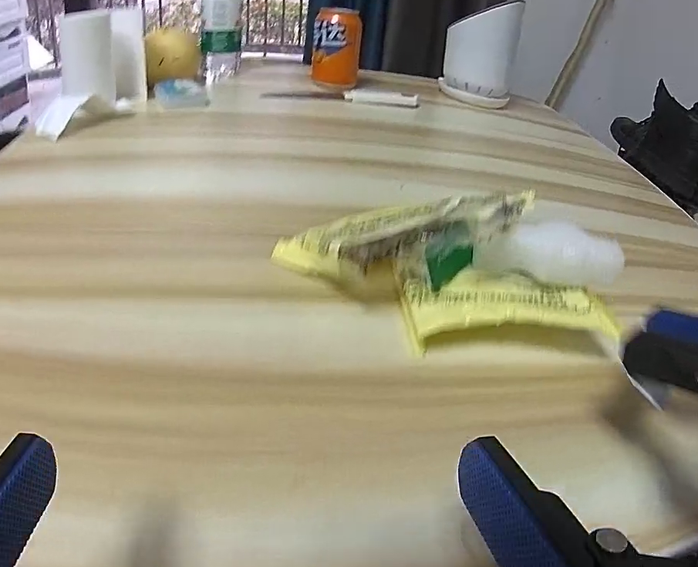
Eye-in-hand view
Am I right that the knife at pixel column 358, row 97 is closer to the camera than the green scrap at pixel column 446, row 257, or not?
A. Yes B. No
B
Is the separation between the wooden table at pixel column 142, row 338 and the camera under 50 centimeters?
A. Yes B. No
A
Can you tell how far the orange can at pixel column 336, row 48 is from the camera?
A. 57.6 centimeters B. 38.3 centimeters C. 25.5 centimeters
A
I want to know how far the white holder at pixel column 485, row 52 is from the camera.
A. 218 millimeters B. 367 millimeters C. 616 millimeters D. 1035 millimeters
C
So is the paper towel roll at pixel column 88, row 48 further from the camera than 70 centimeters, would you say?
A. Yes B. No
B
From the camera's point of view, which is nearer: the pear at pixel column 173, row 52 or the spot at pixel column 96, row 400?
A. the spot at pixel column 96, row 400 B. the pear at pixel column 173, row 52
A
